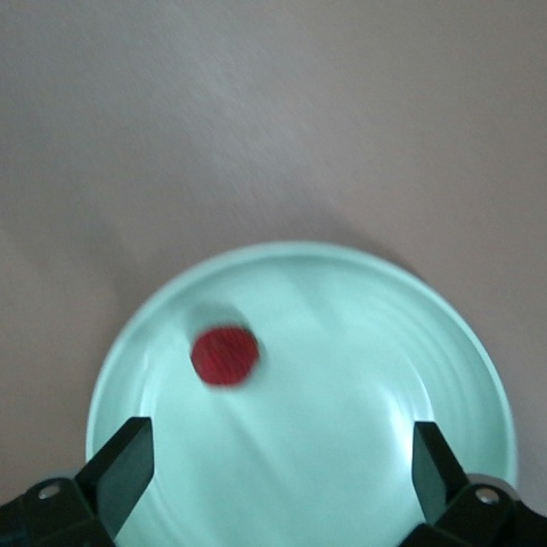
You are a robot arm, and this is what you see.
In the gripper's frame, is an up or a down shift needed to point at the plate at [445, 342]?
up

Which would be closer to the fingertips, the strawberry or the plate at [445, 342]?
the strawberry

